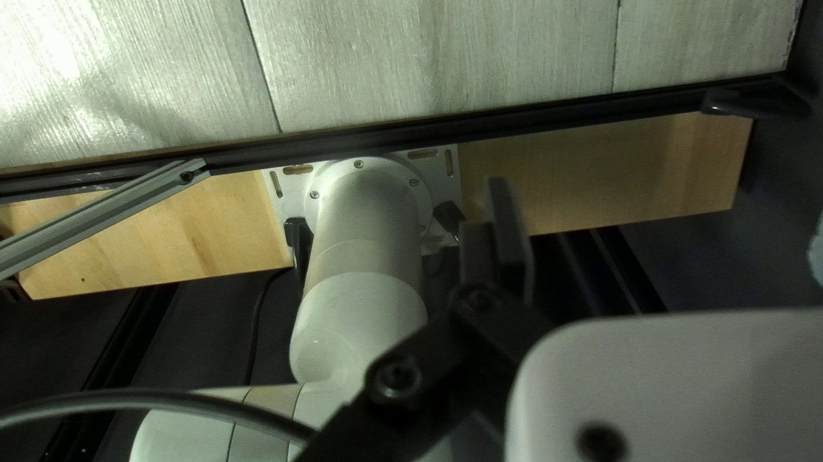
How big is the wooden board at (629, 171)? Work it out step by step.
Physical size ~ 28.6 cm
Opposite edges: (463, 194), (743, 156)
Apparent size = sqrt((743 - 463)**2 + (194 - 156)**2) = 283 px
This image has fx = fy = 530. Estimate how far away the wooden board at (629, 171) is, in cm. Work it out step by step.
Distance from the camera = focal length * physical size / apparent size = 530 * 28.6 / 283 = 53.6 cm
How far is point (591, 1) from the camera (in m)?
0.446
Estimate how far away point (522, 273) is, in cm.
11.3
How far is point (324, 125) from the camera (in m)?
0.488
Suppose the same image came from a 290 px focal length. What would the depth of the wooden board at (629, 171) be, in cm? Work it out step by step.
Distance from the camera = focal length * physical size / apparent size = 290 * 28.6 / 283 = 29.3 cm
